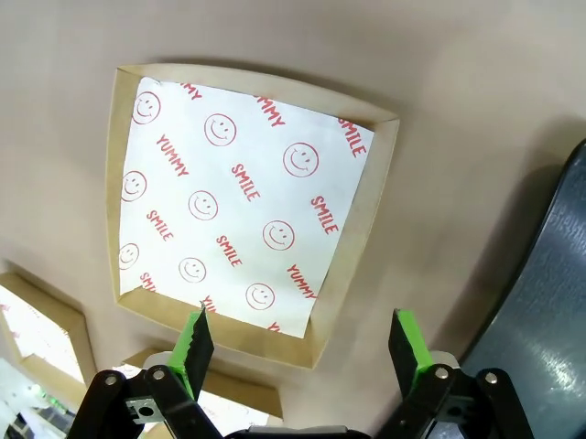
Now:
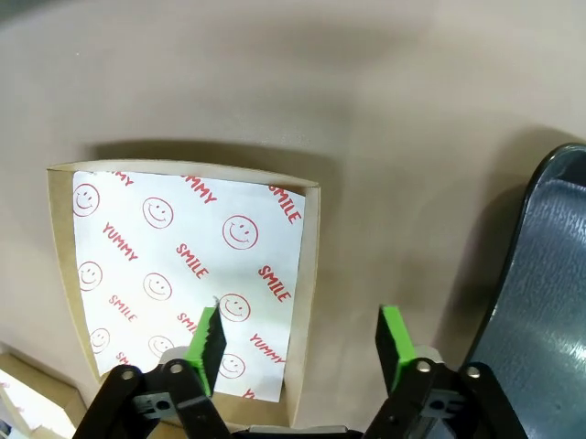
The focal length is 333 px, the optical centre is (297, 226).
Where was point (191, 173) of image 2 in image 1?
[265, 93]
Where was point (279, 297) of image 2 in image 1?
[326, 229]
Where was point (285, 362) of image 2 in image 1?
[316, 298]
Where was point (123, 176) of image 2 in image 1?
[191, 89]
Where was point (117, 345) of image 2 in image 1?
[145, 264]
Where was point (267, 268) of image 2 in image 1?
[321, 198]
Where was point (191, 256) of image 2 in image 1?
[246, 177]
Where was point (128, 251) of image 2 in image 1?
[179, 165]
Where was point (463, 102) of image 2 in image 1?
[519, 81]
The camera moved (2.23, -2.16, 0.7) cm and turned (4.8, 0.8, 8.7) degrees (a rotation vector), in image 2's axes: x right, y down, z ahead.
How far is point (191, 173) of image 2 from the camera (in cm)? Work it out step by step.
Match in image 1: (265, 93)
Lens distortion: too large to triangulate
Estimated depth: about 14.2 cm
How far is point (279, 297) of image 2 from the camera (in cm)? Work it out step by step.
Match in image 1: (326, 229)
Lens distortion: small
With the camera's turn undone = (326, 229) rotated by (-4.8, -0.8, -8.7) degrees = (324, 253)
Shift in x = 324 - 279 = 45 px
Pixels from centre = 324 - 297 = 27 px
Depth = (focal length * move right - pixels from centre * move ahead) / shift = (333 * 2.23 - 27 * 0.7) / 45 = (742.59 - 18.9) / 45 = 723.69 / 45 = 16.1 cm
